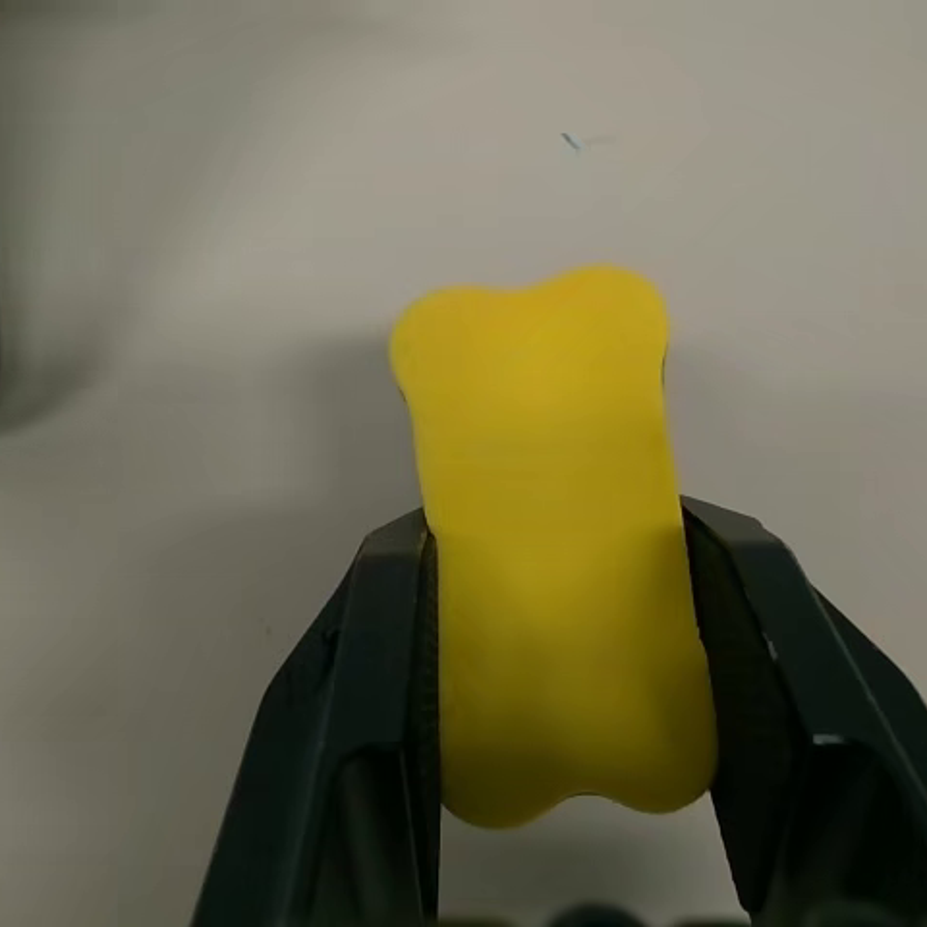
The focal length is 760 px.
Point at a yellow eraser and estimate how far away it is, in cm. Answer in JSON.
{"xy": [576, 690], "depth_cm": 8.0}
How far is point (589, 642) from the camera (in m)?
0.081
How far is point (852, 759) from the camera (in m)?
0.060
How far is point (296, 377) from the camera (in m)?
0.124
